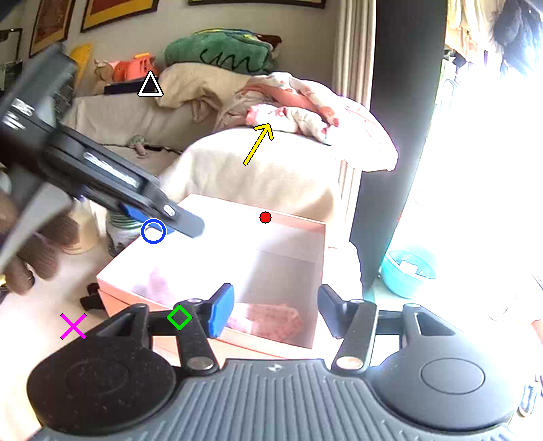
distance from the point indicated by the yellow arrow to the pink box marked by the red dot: 26.3 cm.
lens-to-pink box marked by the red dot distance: 33.8 cm.
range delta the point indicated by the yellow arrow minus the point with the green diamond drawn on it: 42.7 cm.
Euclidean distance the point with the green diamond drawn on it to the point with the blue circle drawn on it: 21.5 cm.
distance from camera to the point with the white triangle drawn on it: 90.3 cm.
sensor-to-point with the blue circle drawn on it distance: 26.2 cm.
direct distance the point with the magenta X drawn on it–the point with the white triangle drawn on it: 109.6 cm.
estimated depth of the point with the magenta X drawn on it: 19.3 cm.
